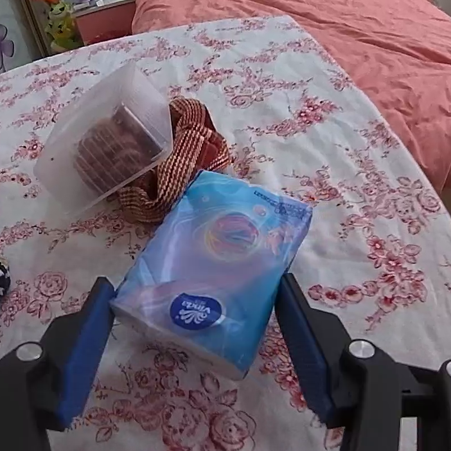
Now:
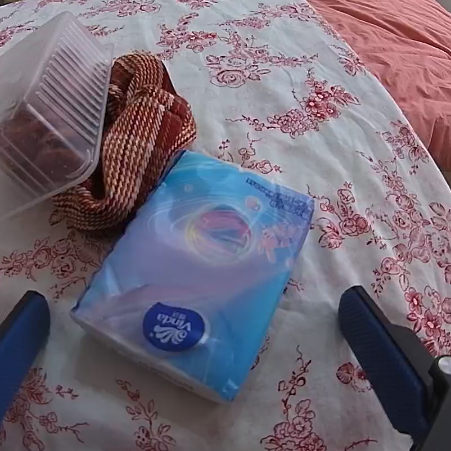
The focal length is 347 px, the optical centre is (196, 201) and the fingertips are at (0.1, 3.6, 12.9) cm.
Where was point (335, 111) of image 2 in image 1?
[321, 118]
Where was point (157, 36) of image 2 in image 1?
[187, 75]
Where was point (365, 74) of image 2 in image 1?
[351, 89]
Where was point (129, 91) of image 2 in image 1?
[178, 126]
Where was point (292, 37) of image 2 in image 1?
[293, 66]
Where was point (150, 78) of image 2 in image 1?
[194, 117]
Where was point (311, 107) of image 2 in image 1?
[302, 117]
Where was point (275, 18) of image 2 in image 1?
[281, 53]
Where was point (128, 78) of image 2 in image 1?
[178, 117]
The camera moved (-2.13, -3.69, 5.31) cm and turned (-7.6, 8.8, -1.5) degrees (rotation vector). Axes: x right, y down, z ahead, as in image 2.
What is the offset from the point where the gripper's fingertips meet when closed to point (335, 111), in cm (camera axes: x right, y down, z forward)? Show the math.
In image 1: (321, 118)
Lens distortion: noticeable, but triangulation still works here
Corrected for the turn = (321, 118) rotated by (7.6, -8.8, 1.5) degrees = (270, 75)
Disparity in x = 270 - 335 = -65 px
Pixels from centre = 270 - 196 = 74 px
Depth = (focal length · move right - pixels from centre · move ahead) / disparity = (347 · (-2.13) - 74 · 5.31) / (-65) = (-739.11 - 392.94) / (-65) = -1132.05 / (-65) = 17.4 cm
Right of the camera ≈ 7.6 cm
Down from the camera ≈ -4.9 cm
From the fingertips = (right, down, depth) - fingertips = (7.6, -4.9, 17.4) - (0.1, 3.6, 12.9) = (7.5, -8.5, 4.5) cm
Is that point where the fingertips would close? no
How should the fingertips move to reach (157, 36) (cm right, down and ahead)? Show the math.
In image 1: (187, 75)
Lens distortion: too large to triangulate
Depth by eye ≈ 21.9 cm
Right of the camera ≈ -2.7 cm
Down from the camera ≈ -11.4 cm
From the fingertips = (right, down, depth) - fingertips = (-2.7, -11.4, 21.9) - (0.1, 3.6, 12.9) = (-2.8, -15.0, 9.0) cm
Is that point where the fingertips would close? no
